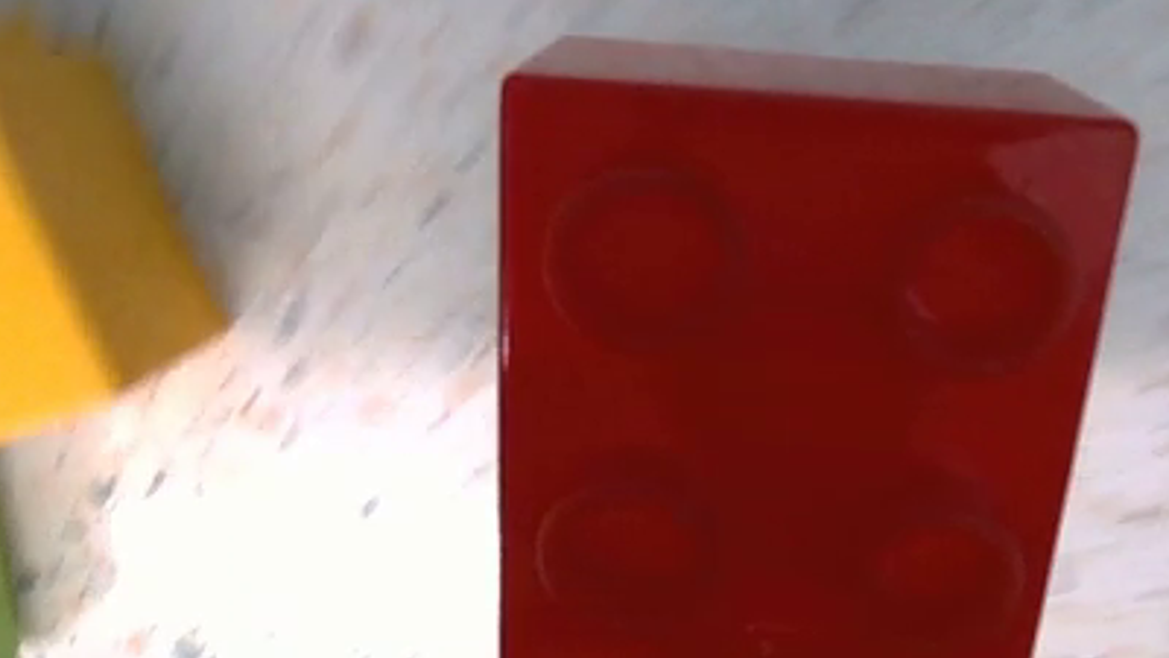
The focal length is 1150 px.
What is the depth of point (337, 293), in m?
0.148
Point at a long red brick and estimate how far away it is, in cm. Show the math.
Position in the image: (793, 536)
Edge pixels: (500, 535), (1048, 576)
Size in the image = √((1048 - 500)² + (576 - 535)²) = 550 px
True size ≈ 3.0 cm
Depth = focal length · true size / size in the image = 1150 · 3.0 / 550 = 6.3 cm
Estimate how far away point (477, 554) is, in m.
0.157
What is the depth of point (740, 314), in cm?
5.8
